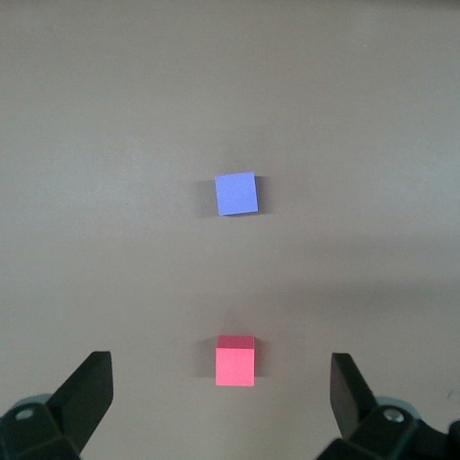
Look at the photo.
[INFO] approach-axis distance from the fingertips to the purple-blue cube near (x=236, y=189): 16 inches
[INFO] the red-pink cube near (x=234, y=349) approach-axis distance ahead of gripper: 16 inches
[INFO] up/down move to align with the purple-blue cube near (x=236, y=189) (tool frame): Up: 4 inches
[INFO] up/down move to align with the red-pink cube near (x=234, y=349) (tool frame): Down: 6 inches
